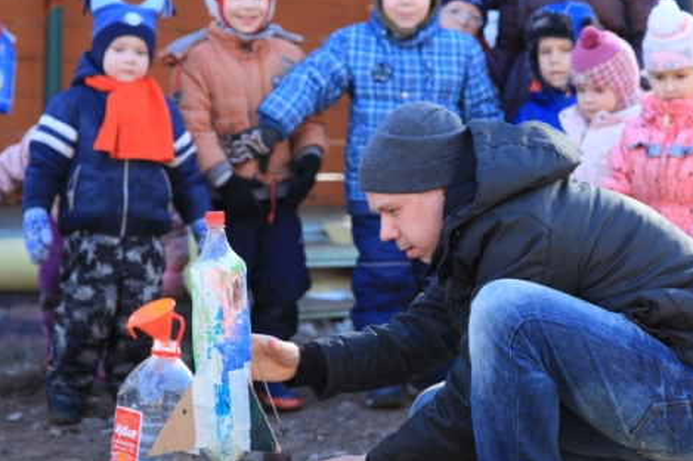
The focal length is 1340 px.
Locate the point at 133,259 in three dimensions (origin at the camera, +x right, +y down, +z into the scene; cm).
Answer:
(-76, 10, 489)

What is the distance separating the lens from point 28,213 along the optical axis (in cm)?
478

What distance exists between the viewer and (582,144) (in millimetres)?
4840

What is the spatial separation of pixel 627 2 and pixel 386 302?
157 cm

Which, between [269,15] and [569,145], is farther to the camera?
[269,15]

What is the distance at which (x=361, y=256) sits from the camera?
17.5 ft

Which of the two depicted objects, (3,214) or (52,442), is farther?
(3,214)

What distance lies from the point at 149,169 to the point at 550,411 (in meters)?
2.39

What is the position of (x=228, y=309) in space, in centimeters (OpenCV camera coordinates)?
(-26, 17, 294)

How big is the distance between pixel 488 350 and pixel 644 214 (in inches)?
20.0

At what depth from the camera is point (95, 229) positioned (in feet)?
15.9

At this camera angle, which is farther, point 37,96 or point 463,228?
point 37,96

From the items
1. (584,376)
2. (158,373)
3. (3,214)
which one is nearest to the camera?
(584,376)

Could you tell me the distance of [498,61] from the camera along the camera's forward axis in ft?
18.5

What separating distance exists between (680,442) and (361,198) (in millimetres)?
2481

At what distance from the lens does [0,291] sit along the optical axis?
19.8ft

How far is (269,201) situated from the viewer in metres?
5.36

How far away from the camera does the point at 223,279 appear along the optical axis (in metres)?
2.96

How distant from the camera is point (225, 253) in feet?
9.89

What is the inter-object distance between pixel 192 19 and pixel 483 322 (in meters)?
6.23

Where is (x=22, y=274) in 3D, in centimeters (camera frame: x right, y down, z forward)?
(-142, 19, 602)

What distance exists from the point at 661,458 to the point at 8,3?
247 inches

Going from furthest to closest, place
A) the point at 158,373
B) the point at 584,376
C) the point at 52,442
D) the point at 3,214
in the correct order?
the point at 3,214 → the point at 52,442 → the point at 158,373 → the point at 584,376
